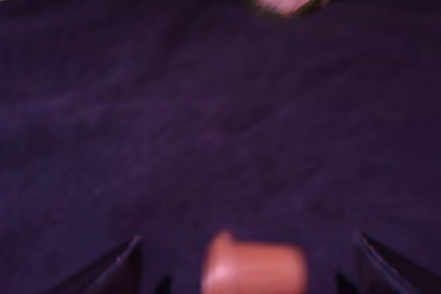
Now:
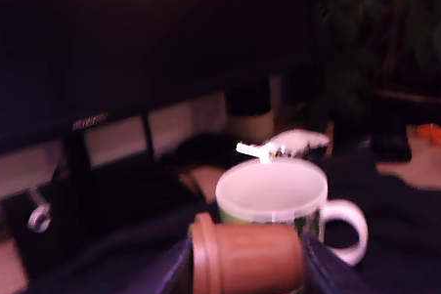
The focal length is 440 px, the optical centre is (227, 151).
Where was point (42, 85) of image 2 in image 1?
out of view
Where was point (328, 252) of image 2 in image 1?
on the gripper
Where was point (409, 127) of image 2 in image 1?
out of view
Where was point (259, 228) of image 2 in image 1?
moved
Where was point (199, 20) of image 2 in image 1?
out of view
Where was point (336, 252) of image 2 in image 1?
out of view
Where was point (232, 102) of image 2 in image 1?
out of view
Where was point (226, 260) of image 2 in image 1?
moved
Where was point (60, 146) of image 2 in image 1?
out of view
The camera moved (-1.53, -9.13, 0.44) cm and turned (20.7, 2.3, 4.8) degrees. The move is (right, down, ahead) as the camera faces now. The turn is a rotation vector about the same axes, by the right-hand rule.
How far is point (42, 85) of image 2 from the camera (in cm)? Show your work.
Same point in image 1: out of view, so can't triangulate
Depth ~ 37.0 cm
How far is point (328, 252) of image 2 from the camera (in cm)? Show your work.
Same point in image 1: it moves with the camera, so can't triangulate
Depth ~ 11.3 cm
